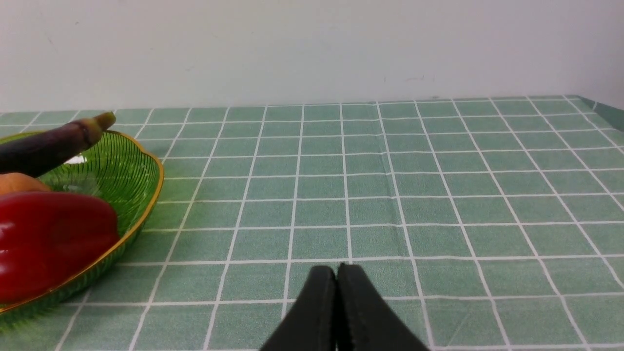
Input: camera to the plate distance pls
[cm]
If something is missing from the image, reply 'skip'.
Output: roughly 45.8 cm
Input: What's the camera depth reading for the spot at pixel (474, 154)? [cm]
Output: roughly 51.2 cm
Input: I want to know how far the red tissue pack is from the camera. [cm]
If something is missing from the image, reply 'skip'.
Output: skip
